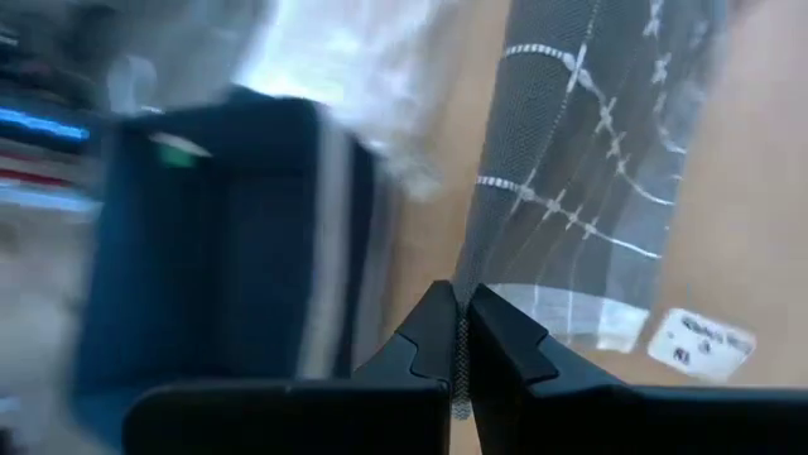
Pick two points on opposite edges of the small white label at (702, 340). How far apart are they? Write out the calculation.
Actual size ≈ 3.6 cm
Edge pixels: (691, 375), (710, 320)
Apparent size = √((710 - 691)² + (375 - 320)²) = 58 px
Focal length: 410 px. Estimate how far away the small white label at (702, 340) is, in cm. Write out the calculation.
Distance from the camera = focal length · actual size / apparent size = 410 · 3.6 / 58 = 25.4 cm
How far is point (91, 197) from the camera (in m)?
0.364
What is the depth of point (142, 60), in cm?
206.8
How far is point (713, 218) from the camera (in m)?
0.255
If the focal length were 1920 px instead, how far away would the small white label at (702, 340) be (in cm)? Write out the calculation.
Distance from the camera = focal length · actual size / apparent size = 1920 · 3.6 / 58 = 119.2 cm
